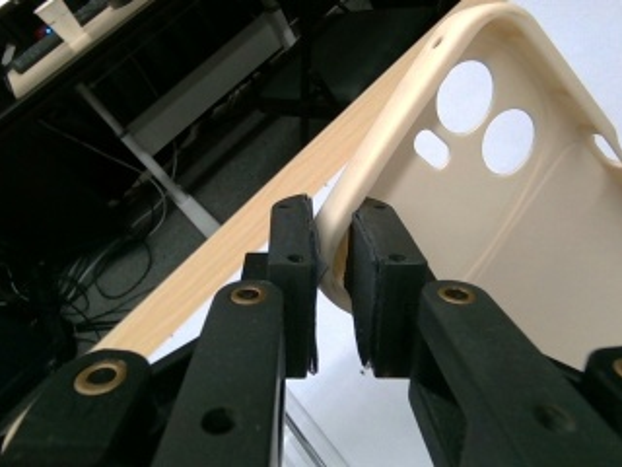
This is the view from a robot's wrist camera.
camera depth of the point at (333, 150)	18.7 in
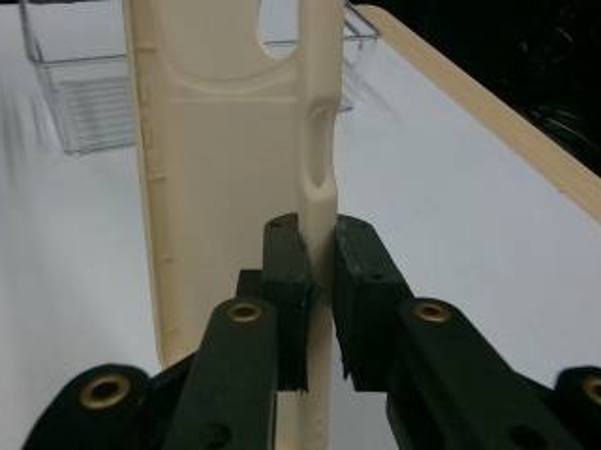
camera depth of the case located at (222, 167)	4.4 in
